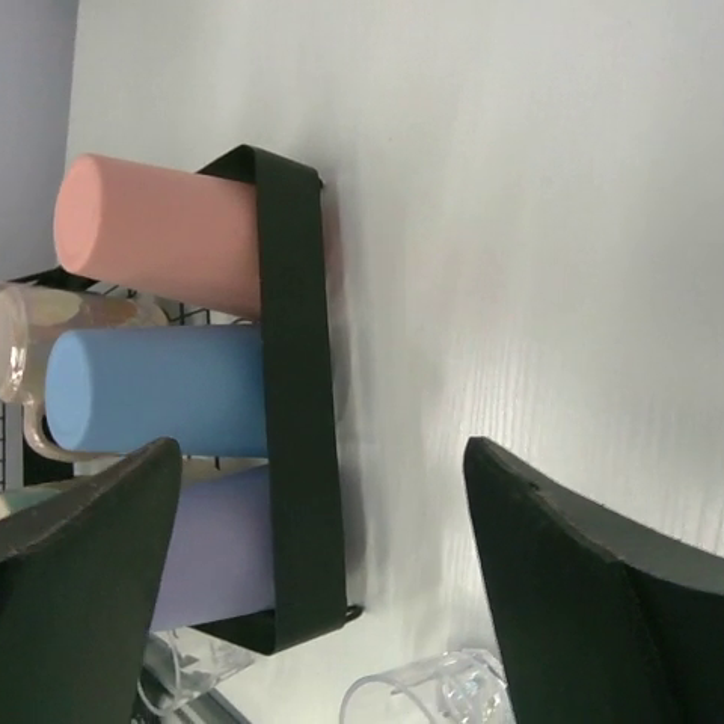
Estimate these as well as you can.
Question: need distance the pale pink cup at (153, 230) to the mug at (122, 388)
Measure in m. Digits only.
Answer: 0.080

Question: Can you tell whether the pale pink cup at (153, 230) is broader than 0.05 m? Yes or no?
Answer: yes

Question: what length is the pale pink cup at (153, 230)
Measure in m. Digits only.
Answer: 0.108

